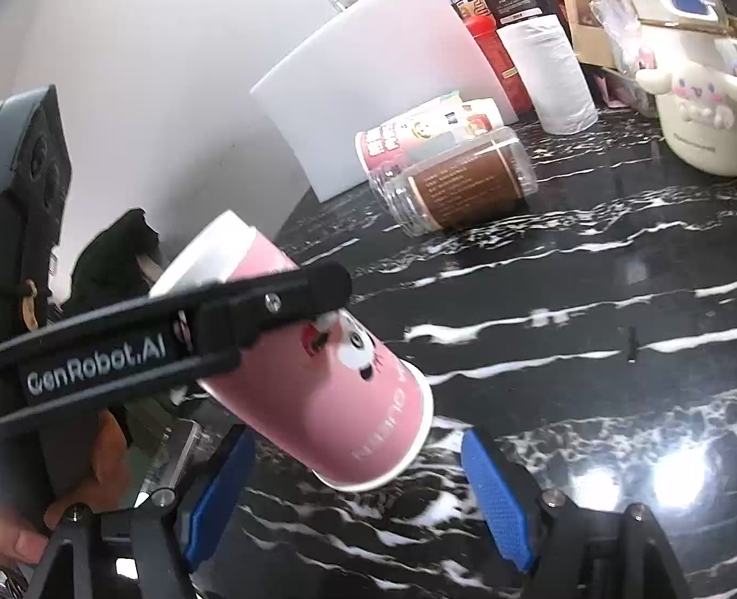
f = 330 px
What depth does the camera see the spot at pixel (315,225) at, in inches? 19.9
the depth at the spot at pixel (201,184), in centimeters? 86.6
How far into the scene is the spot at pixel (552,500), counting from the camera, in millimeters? 67
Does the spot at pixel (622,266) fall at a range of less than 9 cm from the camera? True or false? false
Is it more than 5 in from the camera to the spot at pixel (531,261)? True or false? true
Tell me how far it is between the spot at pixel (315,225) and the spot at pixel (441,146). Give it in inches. 9.9
